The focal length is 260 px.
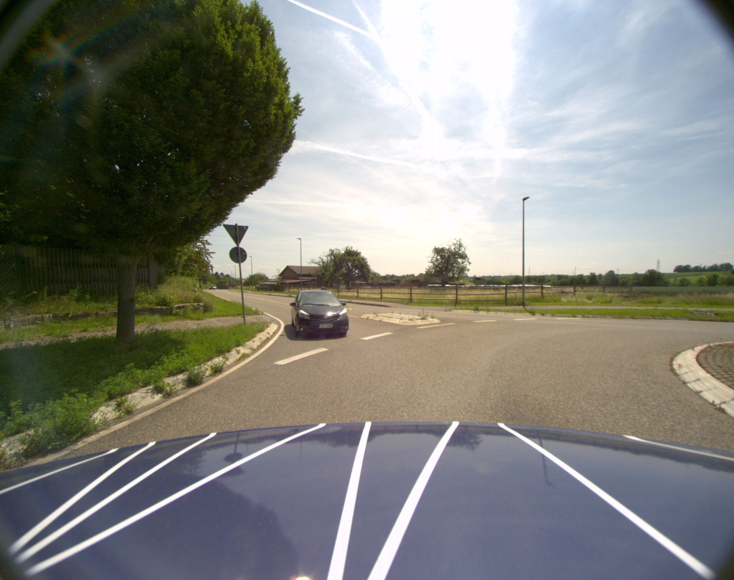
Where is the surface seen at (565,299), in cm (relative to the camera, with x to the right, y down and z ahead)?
(1661, 85, 2150)

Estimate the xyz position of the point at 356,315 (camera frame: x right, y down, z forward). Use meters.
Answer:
(-0.62, 1.54, 15.33)

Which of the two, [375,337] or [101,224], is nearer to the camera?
[101,224]

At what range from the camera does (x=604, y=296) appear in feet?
77.8

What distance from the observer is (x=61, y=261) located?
1087cm

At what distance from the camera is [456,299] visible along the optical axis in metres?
21.5

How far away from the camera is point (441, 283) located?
40110mm

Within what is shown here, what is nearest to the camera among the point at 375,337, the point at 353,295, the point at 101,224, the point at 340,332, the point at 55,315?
the point at 101,224

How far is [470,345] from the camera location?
769 cm

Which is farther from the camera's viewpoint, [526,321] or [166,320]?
[526,321]

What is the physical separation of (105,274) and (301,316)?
1087cm

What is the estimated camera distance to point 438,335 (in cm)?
928

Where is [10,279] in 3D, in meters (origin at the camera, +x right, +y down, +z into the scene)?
(-13.22, -0.37, 9.68)

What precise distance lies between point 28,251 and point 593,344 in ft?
67.4

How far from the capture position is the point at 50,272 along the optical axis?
1063 cm

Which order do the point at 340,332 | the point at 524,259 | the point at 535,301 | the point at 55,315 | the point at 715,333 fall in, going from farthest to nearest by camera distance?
the point at 535,301 → the point at 524,259 → the point at 715,333 → the point at 55,315 → the point at 340,332

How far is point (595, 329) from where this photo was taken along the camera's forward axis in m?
11.1

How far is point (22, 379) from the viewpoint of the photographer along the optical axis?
430 centimetres

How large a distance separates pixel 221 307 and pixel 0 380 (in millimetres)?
14040

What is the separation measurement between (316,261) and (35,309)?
47.1m

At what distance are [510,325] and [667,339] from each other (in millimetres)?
4894

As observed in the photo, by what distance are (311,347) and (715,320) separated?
21.2m

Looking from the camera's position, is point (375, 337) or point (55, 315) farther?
point (55, 315)
